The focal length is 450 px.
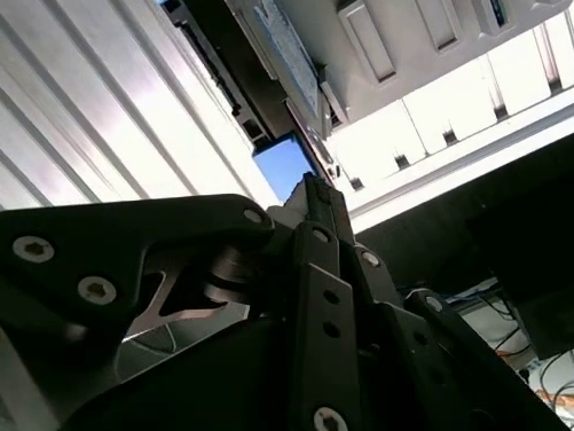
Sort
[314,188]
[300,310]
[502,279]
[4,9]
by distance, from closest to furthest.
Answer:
[300,310], [314,188], [4,9], [502,279]

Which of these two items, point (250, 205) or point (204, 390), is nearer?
point (204, 390)

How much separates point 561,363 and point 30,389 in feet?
5.387

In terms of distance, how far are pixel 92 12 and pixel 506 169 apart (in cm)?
114.4

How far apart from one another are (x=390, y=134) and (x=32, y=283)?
1.019 feet

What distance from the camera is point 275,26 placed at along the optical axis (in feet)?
0.761

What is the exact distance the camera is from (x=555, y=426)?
8.6 centimetres

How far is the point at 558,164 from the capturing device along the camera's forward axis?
1.190 m

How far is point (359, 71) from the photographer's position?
31.6cm

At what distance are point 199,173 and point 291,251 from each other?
0.886 ft

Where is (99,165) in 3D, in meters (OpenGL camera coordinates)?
(-0.152, 0.040, -0.368)

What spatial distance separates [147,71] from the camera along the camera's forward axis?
0.330m

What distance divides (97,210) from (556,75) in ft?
1.112

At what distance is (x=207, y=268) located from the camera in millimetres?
106

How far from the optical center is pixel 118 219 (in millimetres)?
90

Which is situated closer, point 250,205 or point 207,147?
point 250,205

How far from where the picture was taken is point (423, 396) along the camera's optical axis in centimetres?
7.5

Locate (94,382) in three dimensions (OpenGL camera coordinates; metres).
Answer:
(-0.030, -0.026, -0.069)

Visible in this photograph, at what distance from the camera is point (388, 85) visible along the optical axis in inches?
12.58

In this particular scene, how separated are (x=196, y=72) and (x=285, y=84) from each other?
0.164 metres

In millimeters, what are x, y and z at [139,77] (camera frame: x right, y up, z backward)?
(-108, 100, -333)

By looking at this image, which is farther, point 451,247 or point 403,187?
point 451,247

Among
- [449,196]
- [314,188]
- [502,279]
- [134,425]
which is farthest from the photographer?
[449,196]
